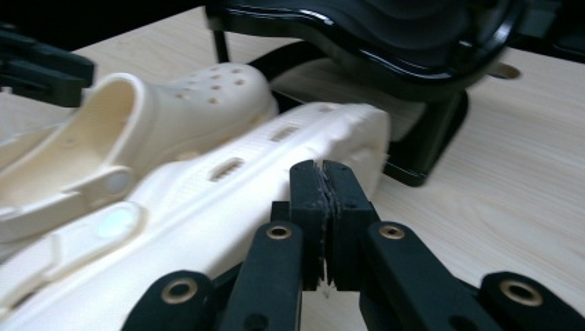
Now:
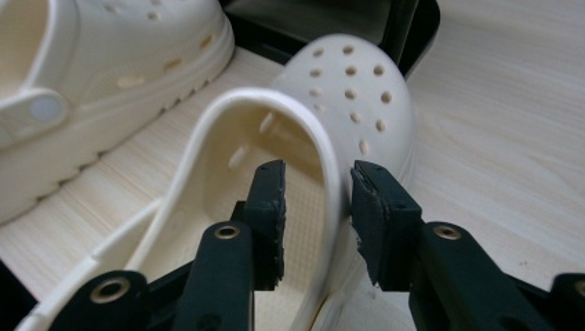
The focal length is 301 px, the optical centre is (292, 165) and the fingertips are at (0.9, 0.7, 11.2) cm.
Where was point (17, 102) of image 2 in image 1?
[96, 179]
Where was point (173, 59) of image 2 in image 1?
[225, 136]
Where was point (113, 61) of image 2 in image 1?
[174, 138]
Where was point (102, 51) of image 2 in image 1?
[167, 131]
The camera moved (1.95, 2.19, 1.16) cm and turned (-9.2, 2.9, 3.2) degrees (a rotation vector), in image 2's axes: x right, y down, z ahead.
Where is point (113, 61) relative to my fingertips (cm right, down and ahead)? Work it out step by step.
In image 1: (174, 138)
Lens distortion: small
Corrected for the turn = (174, 138) rotated by (9.2, -2.9, -3.2) degrees = (150, 94)
Parallax in x = 150 - 113 = 37 px
Pixels from centre = 150 - 292 = -142 px
Depth = (focal length * move right - pixels from centre * move ahead) / parallax = (301 * 1.95 - (-142) * 1.16) / 37 = (586.95 - (-164.72)) / 37 = 751.67 / 37 = 20.3 cm
Right of the camera = (x - centre x) * depth / focal length = (113 - 292) * 20.3 / 301 = -12.1 cm
Down from the camera = (y - centre y) * depth / focal length = (61 - 165) * 20.3 / 301 = -7.0 cm
From the fingertips = (right, down, depth) - fingertips = (-12.1, -7.0, 20.3) - (0.9, 0.7, 11.2) = (-13.0, -7.7, 9.1) cm
Is that point where the fingertips would close? no
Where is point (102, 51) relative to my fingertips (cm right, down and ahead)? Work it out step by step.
In image 1: (167, 131)
Lens distortion: small
Corrected for the turn = (167, 131) rotated by (9.2, -2.9, -3.2) degrees = (141, 87)
Parallax in x = 141 - 102 = 39 px
Pixels from centre = 141 - 292 = -151 px
Depth = (focal length * move right - pixels from centre * move ahead) / parallax = (301 * 1.95 - (-151) * 1.16) / 39 = (586.95 - (-175.16)) / 39 = 762.11 / 39 = 19.5 cm
Right of the camera = (x - centre x) * depth / focal length = (102 - 292) * 19.5 / 301 = -12.3 cm
Down from the camera = (y - centre y) * depth / focal length = (51 - 165) * 19.5 / 301 = -7.4 cm
From the fingertips = (right, down, depth) - fingertips = (-12.3, -7.4, 19.5) - (0.9, 0.7, 11.2) = (-13.2, -8.1, 8.3) cm
Is that point where the fingertips would close? no
